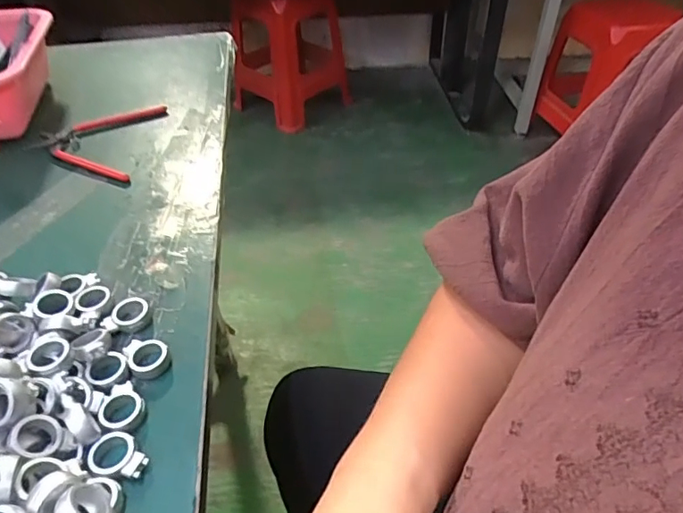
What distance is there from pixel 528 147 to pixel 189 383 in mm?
1963

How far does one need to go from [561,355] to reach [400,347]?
109.2 cm

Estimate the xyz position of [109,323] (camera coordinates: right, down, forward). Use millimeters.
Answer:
(-166, 47, 367)

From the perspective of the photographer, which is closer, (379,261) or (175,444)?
(175,444)

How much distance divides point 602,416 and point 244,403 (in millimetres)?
1040

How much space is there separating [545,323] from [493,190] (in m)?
0.136

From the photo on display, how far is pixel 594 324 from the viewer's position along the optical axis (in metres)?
0.188

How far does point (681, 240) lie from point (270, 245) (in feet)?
4.404

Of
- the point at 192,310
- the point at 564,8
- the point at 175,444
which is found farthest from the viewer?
the point at 564,8

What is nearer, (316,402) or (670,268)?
(670,268)

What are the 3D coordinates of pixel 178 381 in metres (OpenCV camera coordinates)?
(-0.109, 0.083, 0.342)

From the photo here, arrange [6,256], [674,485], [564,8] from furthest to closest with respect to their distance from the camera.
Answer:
[564,8] > [6,256] > [674,485]

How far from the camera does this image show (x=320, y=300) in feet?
4.398

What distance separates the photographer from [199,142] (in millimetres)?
545

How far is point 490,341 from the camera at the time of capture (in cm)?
29.2

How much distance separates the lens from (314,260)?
1462mm

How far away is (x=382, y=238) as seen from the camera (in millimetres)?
1518

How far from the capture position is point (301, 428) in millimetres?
568

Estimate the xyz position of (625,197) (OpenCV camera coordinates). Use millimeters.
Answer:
(116, -24, 205)

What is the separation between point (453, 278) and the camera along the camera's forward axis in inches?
11.95

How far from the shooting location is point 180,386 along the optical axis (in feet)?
1.113

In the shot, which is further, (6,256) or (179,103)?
(179,103)
